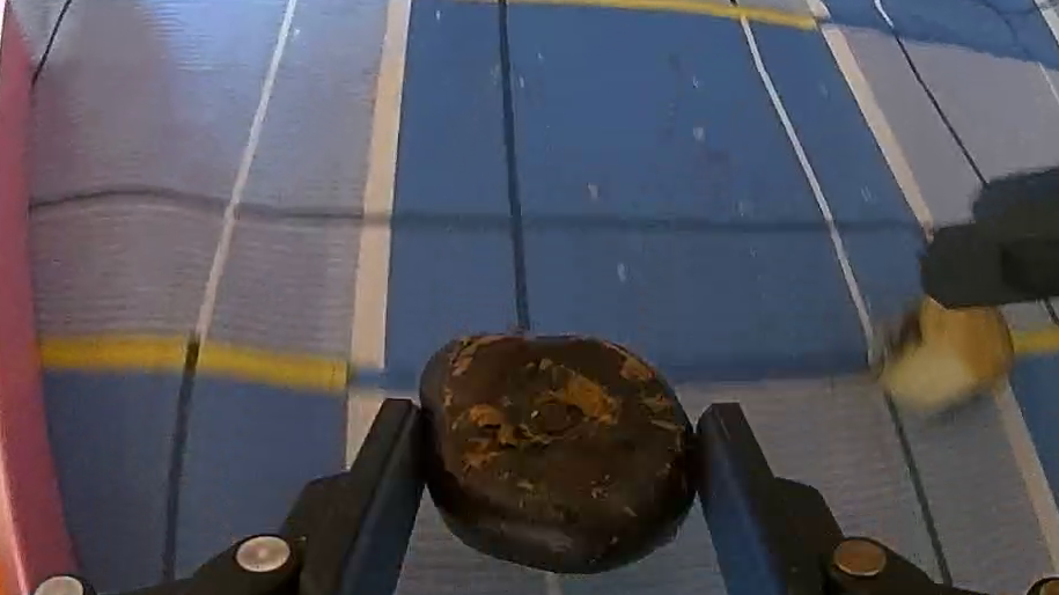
**Question:** Taking the dark brown fruit seen at (560, 445) as the fixed target, in which direction, right or left, must the blue checked cloth seen at (380, 85) travel within the frame?
**Answer:** Right.

**Question:** I need to know whether the dark brown fruit seen at (560, 445) is narrow enough for fingers that open to 2 centimetres. Is it? Reply YES or NO.
**Answer:** NO.

**Question:** Which is it for the dark brown fruit seen at (560, 445) to reach the blue checked cloth seen at (380, 85): farther from the camera, or closer to it?
**Answer:** Farther.

